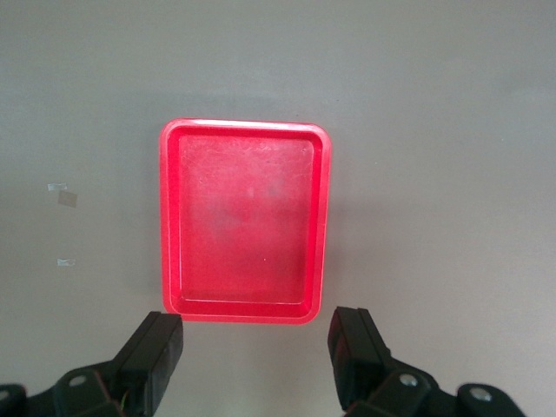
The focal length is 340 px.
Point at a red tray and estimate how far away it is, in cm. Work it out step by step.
Position in the image: (244, 184)
Edges: (239, 321), (246, 121)
Size in the image = √((246 - 239)² + (321 - 121)²) = 200 px
Physical size ≈ 33.1 cm
Depth = focal length × physical size / size in the image = 340 × 33.1 / 200 = 56.3 cm
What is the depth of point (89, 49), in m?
0.52
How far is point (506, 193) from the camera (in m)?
0.56
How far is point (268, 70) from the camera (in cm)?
52.4
